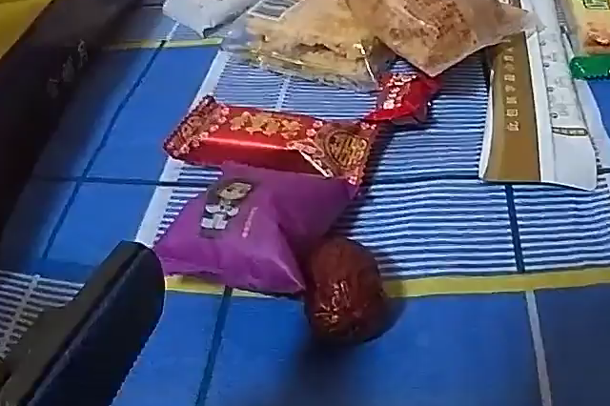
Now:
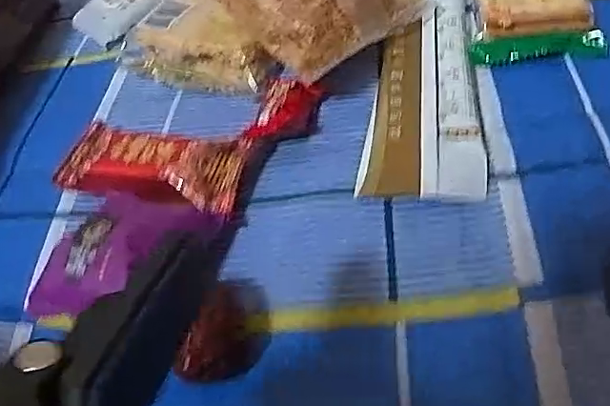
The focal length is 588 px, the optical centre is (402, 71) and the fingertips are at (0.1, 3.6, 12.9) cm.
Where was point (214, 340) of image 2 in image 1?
[365, 299]
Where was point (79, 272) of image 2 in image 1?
[219, 228]
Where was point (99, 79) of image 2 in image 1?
[198, 62]
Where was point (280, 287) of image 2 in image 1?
[413, 255]
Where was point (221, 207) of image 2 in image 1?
[351, 182]
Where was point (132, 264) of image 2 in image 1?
[280, 224]
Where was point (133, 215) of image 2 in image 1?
[271, 181]
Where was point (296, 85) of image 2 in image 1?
[417, 78]
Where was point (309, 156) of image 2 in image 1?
[425, 146]
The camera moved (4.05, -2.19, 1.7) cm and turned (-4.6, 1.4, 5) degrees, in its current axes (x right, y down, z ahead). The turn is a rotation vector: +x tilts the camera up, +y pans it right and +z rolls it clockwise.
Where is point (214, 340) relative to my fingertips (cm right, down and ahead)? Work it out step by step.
Match in image 1: (365, 299)
Lens distortion: too large to triangulate
Depth by eye ≈ 14.0 cm
Right of the camera ≈ -5.0 cm
Down from the camera ≈ 7.2 cm
Offset = (right, down, depth) - fingertips = (-5.0, 7.2, 14.0) - (0.1, 3.6, 12.9) = (-5.1, 3.6, 1.1) cm
Between the fingers? no
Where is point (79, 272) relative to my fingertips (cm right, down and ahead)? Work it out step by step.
Match in image 1: (219, 228)
Lens distortion: too large to triangulate
Depth by eye ≈ 14.4 cm
Right of the camera ≈ -9.3 cm
Down from the camera ≈ 5.8 cm
Offset = (right, down, depth) - fingertips = (-9.3, 5.8, 14.4) - (0.1, 3.6, 12.9) = (-9.4, 2.2, 1.5) cm
Between the fingers? no
